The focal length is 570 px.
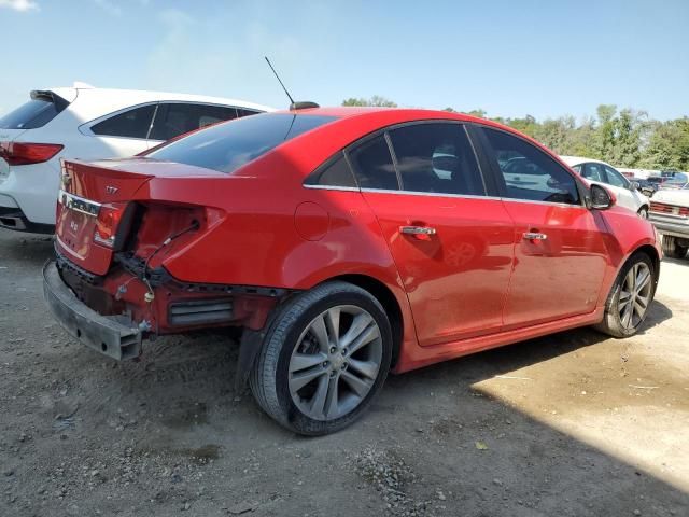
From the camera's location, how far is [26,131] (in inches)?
214

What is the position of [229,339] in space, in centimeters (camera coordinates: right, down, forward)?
(-60, 43, 303)

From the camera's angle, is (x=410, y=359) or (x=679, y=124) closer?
(x=410, y=359)

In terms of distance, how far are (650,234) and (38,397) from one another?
454 cm

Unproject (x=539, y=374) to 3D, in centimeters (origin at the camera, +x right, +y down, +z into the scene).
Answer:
(132, 78, 389)

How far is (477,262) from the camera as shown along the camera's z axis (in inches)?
129

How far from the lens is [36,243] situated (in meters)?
6.89

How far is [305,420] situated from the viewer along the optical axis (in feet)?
9.02

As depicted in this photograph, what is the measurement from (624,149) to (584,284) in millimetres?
52589

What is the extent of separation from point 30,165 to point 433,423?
4496 mm

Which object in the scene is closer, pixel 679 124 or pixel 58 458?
pixel 58 458

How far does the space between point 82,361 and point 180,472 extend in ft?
4.55

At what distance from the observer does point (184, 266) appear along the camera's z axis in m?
2.35

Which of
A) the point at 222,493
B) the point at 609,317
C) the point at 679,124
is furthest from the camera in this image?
the point at 679,124

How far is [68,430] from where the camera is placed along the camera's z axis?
2.77 m

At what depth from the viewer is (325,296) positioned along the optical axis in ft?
8.75

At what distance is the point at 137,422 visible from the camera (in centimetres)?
286

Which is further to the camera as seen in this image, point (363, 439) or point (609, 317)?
point (609, 317)

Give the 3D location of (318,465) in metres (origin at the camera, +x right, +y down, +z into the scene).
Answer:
(-0.12, 0.94, 2.60)

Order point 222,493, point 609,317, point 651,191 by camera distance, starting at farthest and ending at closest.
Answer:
point 651,191, point 609,317, point 222,493

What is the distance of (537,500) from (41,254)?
229 inches

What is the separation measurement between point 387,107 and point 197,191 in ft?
4.47

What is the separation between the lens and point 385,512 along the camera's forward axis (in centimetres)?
231
